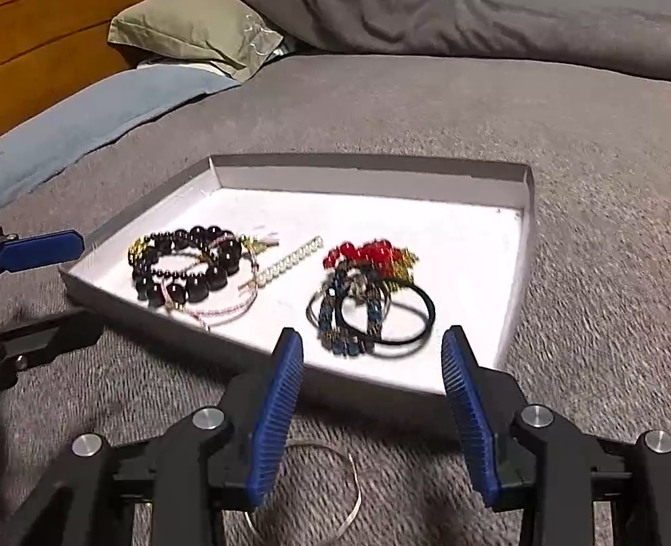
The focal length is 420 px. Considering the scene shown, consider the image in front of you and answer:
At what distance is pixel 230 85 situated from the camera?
2.630ft

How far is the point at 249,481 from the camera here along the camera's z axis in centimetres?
7.0

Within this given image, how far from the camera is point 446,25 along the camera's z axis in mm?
749

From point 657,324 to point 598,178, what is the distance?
0.175m

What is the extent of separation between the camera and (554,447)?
0.066 m

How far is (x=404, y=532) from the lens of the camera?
124 mm

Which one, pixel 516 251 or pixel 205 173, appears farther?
pixel 205 173

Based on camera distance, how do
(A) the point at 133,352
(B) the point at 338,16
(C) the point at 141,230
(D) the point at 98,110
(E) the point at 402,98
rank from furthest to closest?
1. (B) the point at 338,16
2. (D) the point at 98,110
3. (E) the point at 402,98
4. (C) the point at 141,230
5. (A) the point at 133,352

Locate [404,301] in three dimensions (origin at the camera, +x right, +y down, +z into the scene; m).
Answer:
(0.037, 0.015, 0.219)

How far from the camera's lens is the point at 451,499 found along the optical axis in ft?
0.423

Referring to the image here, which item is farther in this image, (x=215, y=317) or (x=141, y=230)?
(x=141, y=230)

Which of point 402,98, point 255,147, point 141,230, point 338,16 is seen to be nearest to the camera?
point 141,230

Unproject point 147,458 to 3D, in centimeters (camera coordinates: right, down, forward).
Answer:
(-3.9, 3.9, 7.4)

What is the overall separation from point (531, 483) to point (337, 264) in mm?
185

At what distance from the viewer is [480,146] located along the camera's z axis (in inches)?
14.54

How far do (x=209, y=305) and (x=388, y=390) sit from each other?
145 mm

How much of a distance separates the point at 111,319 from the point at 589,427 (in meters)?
0.261

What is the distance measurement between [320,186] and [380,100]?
276mm

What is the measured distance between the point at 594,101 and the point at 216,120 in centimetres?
56.2

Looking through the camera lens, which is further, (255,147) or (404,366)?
(255,147)

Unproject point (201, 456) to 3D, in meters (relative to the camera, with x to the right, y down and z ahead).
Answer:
(-0.026, 0.035, 0.072)

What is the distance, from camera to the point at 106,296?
21.1 cm

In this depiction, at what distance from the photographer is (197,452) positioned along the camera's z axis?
71 millimetres
